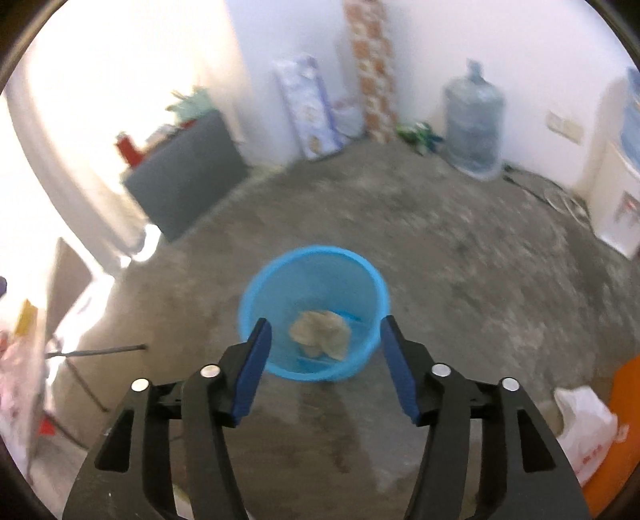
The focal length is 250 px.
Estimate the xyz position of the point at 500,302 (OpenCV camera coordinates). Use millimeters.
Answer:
(393, 93, 454)

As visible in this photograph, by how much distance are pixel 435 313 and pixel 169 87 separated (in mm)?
1462

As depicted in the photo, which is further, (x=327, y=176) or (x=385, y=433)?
(x=327, y=176)

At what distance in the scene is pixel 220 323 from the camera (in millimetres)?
607

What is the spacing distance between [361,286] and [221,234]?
68.6cm

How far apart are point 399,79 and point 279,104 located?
1.896 feet

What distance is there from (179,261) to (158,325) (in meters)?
0.289

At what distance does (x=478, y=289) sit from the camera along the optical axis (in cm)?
49.2

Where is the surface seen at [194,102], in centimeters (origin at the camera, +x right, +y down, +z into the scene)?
(-57.4, -69.5, 80.0)

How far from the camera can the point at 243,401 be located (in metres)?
0.068

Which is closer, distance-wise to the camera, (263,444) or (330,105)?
(263,444)

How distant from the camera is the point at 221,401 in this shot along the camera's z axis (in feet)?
0.200

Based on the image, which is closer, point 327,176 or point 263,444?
point 263,444

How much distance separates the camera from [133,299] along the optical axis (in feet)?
2.571

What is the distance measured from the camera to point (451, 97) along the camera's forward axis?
0.638 meters

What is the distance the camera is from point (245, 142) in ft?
3.571

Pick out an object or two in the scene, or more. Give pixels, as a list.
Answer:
- white plastic bag (584,424)
- thin metal leg (96,352)

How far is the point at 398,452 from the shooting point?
0.327 m
